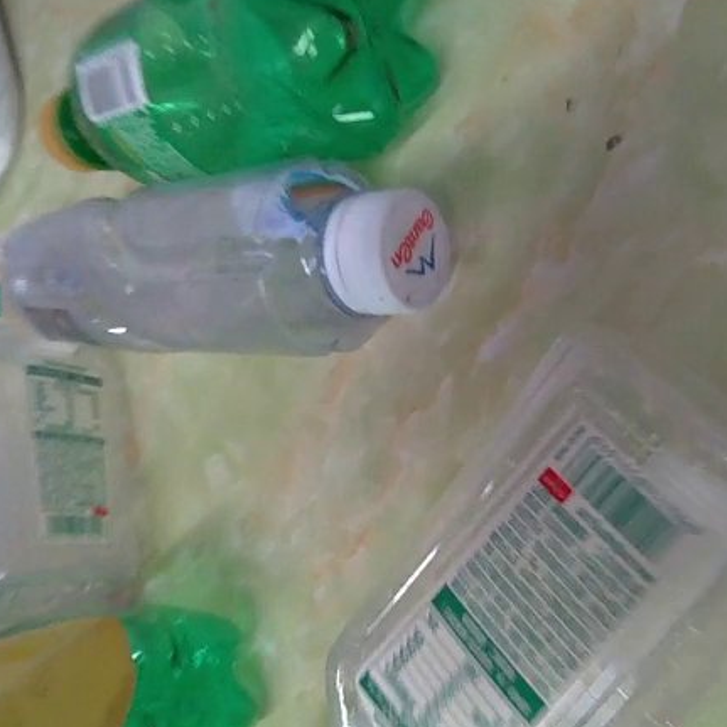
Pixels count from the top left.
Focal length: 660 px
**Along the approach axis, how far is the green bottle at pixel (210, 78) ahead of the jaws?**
Estimated 12.9 cm.

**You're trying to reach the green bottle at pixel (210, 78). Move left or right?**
Left.

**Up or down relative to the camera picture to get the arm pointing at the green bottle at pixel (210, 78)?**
Up, in the image.

